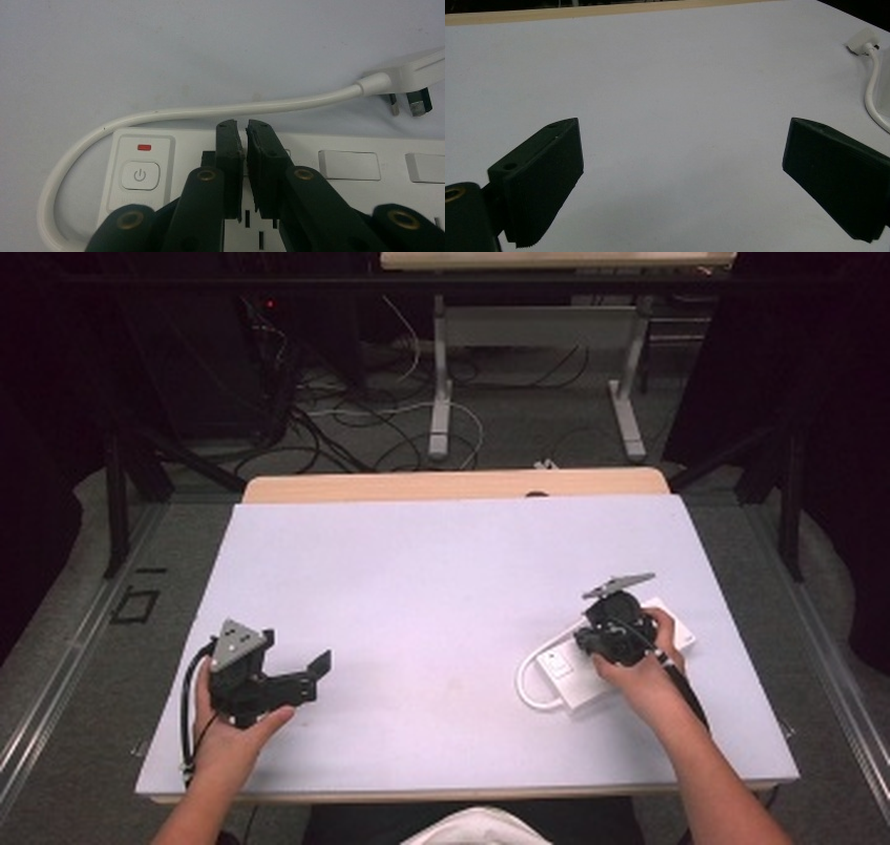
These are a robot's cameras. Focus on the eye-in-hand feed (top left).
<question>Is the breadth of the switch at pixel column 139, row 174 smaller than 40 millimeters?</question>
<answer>yes</answer>
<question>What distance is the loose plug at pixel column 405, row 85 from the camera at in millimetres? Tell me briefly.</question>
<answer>Looks like 123 millimeters.</answer>
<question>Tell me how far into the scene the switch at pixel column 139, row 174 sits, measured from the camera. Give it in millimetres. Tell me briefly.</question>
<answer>Around 110 millimeters.</answer>
